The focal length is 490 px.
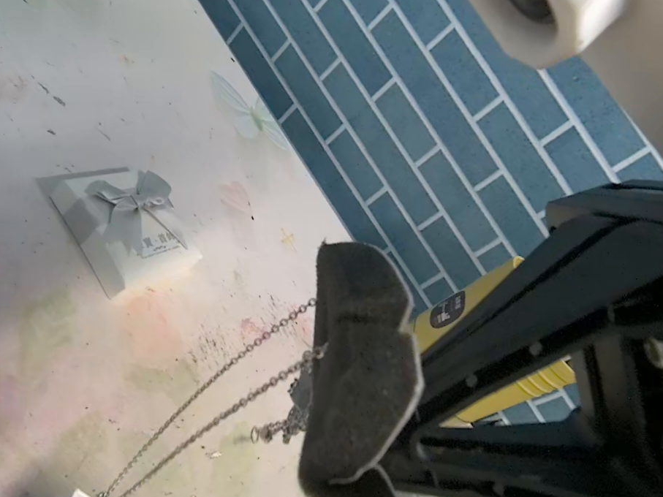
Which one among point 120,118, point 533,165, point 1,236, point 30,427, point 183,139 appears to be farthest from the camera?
point 533,165

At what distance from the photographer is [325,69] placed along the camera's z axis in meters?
0.61

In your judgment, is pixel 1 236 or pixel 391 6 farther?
pixel 391 6

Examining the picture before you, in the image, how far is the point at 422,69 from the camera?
56.6cm

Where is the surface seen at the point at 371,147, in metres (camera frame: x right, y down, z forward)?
(0.047, -0.116, 0.614)

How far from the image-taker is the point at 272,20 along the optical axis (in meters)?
0.62

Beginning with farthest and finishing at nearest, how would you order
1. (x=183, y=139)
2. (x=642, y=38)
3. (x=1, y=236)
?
(x=183, y=139)
(x=1, y=236)
(x=642, y=38)

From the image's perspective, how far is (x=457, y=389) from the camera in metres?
0.11

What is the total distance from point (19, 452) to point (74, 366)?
0.05 metres

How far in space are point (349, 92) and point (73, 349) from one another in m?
0.44

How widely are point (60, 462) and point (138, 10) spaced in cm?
39.6

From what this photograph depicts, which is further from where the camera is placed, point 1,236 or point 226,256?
point 226,256

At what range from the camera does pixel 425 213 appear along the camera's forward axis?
24.06 inches

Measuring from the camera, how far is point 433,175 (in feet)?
1.95

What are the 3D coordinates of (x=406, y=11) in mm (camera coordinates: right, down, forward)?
(82, -249, 556)

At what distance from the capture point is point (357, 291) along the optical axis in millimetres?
99

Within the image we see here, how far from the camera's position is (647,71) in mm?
100

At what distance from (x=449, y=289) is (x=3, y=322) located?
49.4 centimetres

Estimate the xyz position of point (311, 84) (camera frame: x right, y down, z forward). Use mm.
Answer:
(-29, -194, 623)

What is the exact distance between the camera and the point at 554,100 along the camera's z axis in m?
0.52

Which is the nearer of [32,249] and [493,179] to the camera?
[32,249]

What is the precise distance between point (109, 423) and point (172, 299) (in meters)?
0.09

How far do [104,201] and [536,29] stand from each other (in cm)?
27.5
